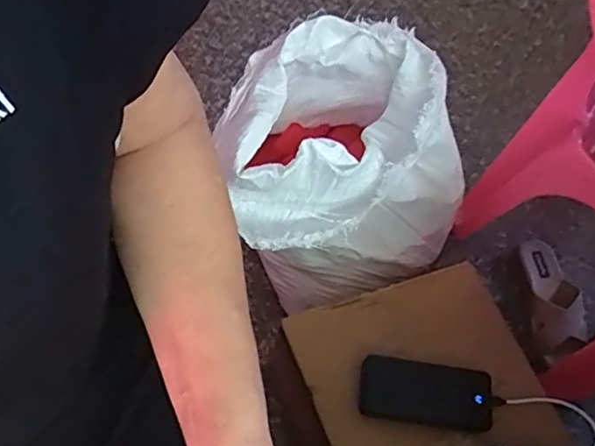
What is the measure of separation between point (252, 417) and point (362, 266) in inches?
23.47

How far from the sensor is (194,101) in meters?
0.376

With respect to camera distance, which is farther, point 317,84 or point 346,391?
point 317,84

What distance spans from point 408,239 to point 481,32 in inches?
28.01

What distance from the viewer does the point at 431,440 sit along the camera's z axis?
27.37 inches

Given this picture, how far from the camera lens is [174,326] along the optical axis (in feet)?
1.068

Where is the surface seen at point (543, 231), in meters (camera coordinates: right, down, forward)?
(0.444, 0.020, 1.113)

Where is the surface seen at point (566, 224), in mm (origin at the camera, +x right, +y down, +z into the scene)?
(496, 7, 1142)

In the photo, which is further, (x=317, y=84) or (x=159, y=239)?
(x=317, y=84)

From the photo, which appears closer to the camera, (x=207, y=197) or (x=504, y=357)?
(x=207, y=197)

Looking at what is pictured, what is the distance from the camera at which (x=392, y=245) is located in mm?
875

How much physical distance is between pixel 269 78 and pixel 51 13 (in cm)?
57.0

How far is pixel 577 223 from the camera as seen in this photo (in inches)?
44.78

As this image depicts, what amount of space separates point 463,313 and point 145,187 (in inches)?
21.72

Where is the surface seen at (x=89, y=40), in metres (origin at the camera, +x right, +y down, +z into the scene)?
(-0.079, -0.068, 0.225)

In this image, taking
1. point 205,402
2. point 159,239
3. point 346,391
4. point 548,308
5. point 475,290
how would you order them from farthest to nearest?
point 548,308
point 475,290
point 346,391
point 159,239
point 205,402

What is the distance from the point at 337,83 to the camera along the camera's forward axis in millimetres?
851

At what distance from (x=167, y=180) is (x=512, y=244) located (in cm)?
83.5

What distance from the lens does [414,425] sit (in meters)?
0.704

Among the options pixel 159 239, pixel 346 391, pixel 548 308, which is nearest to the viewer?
pixel 159 239

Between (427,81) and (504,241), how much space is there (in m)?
0.415

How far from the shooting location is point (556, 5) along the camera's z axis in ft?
5.310

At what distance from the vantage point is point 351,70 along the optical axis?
0.811 m
